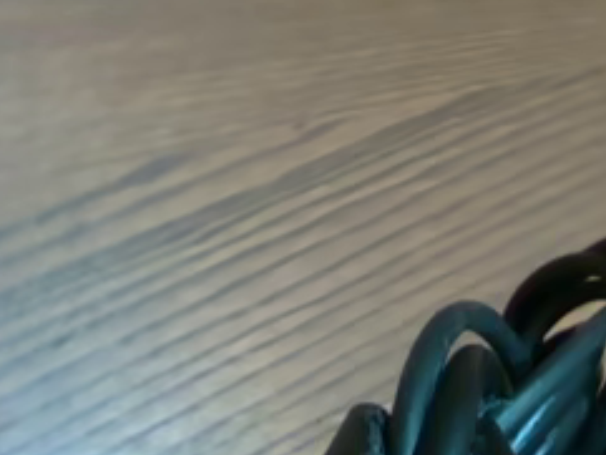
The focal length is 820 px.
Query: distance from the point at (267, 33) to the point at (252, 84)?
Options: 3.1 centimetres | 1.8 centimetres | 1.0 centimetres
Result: 3.1 centimetres
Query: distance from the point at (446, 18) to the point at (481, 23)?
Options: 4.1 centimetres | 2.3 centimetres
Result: 2.3 centimetres
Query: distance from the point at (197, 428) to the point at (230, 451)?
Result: 1.2 centimetres
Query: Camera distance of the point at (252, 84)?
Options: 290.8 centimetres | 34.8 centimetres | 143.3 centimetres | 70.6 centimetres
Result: 34.8 centimetres
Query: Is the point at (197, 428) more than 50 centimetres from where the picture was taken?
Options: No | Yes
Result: No
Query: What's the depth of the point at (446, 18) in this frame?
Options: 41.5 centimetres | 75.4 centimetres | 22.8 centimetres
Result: 41.5 centimetres
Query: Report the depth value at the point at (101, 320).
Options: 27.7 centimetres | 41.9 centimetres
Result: 27.7 centimetres
